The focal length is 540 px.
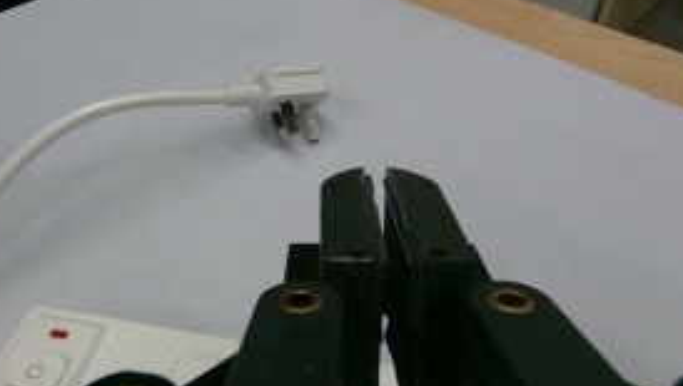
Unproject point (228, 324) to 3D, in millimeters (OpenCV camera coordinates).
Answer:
(-44, 52, 212)

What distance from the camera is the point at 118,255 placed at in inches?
9.37

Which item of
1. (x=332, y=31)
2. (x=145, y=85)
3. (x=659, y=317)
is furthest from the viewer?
(x=332, y=31)

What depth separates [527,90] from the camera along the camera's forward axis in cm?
31.5

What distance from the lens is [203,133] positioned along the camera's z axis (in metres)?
0.295

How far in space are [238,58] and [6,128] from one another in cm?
14.2

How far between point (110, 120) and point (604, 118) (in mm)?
275

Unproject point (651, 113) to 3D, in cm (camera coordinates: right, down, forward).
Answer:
(16.9, -4.4, 29.8)

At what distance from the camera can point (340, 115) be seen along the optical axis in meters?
0.304

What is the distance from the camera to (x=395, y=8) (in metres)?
0.387

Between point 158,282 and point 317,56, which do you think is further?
point 317,56

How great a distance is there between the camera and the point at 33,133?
30.0 cm

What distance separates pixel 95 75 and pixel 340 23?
0.165 meters

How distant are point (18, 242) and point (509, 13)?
36.6 centimetres

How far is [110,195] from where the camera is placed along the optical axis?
26.4cm

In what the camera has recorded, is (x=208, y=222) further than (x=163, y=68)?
No

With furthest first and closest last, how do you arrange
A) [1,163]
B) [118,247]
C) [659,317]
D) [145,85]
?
[145,85] → [1,163] → [118,247] → [659,317]

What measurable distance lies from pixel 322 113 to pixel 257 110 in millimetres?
42

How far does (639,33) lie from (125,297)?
5.428 feet

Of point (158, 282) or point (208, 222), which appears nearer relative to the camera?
point (158, 282)

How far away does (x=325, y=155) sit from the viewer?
0.281m

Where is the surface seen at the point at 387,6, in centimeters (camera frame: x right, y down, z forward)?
(3.3, -13.6, 39.2)

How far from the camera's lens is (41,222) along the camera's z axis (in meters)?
0.252
